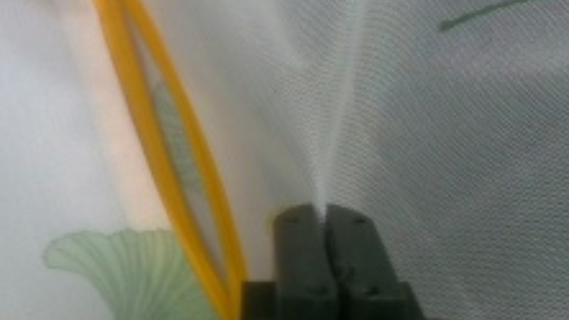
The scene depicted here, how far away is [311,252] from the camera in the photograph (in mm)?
90

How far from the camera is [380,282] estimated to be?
0.080 meters

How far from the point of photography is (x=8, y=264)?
0.125 metres

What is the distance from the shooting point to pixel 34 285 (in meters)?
0.124

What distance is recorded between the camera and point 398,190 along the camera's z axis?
146 mm

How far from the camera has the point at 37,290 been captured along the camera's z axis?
12.4cm

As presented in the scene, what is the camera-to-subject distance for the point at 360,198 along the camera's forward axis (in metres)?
0.141

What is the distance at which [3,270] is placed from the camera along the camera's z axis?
124mm
